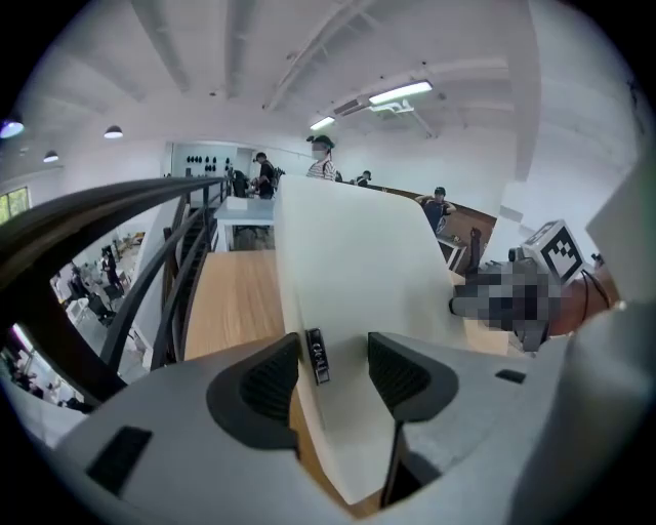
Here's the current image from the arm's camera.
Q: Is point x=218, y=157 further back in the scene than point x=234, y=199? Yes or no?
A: yes
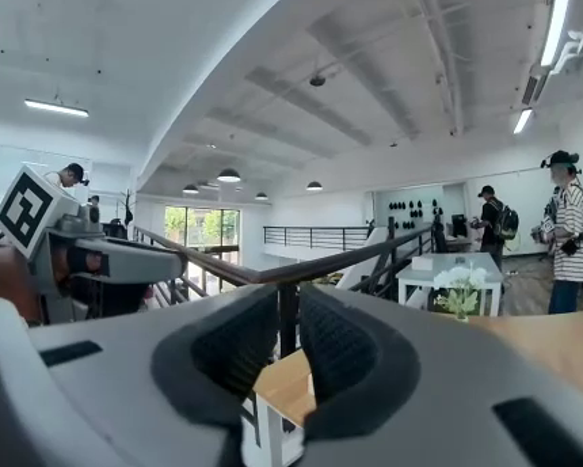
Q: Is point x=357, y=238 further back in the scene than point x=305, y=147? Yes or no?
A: yes
